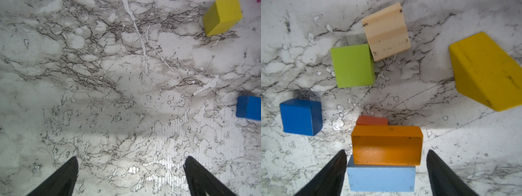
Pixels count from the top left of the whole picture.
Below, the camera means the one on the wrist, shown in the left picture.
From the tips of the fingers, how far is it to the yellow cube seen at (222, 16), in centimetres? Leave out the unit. 20.3
